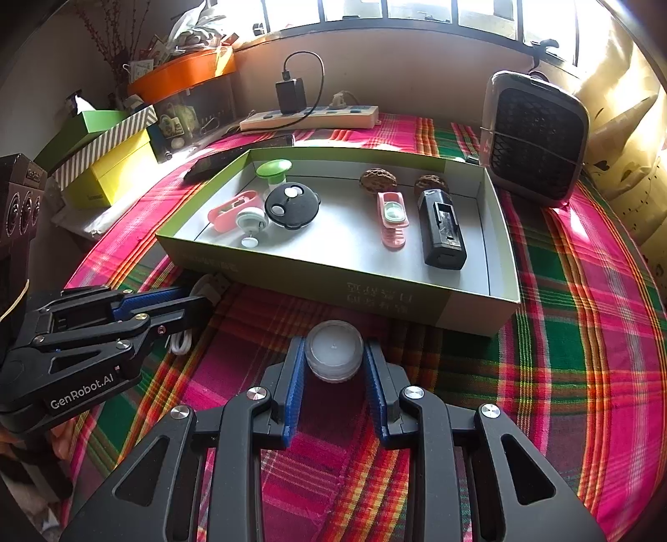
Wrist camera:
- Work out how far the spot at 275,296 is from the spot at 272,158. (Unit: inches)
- 6.6 inches
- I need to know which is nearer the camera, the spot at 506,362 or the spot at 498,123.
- the spot at 506,362
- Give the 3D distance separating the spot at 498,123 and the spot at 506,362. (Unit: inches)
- 8.4 inches
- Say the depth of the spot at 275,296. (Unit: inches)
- 6.3 inches
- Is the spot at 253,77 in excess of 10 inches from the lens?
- yes
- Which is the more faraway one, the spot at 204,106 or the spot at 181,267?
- the spot at 204,106
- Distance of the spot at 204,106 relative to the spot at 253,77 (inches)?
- 5.9 inches
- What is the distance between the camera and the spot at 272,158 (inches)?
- 9.7 inches
